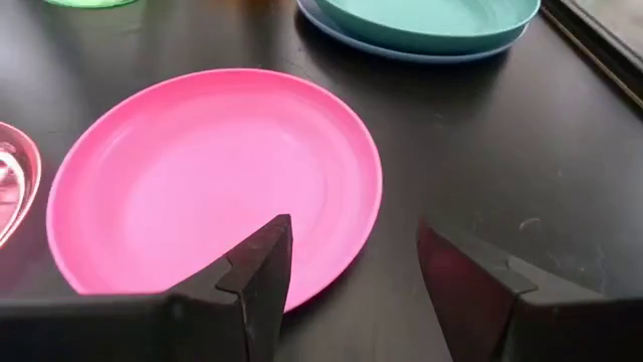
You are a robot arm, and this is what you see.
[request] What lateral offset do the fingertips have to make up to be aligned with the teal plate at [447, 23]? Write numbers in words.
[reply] right by five inches
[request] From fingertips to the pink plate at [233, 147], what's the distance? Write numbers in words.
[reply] seven inches
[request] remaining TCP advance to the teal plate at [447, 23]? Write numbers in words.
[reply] thirteen inches
